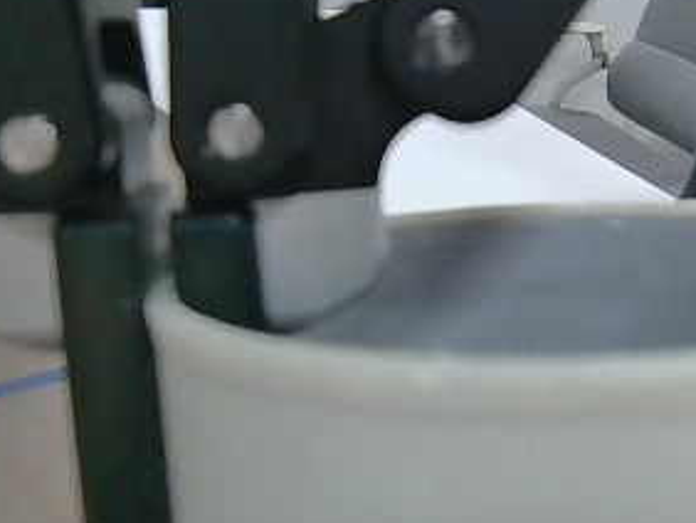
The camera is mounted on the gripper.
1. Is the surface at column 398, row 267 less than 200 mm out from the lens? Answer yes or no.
Yes.
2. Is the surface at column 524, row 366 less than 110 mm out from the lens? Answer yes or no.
Yes.
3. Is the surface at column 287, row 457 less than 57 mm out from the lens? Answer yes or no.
No.
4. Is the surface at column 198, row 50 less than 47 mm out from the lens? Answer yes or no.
No.
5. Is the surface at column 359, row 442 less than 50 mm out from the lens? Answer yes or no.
No.
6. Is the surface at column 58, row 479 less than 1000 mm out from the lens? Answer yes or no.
Yes.
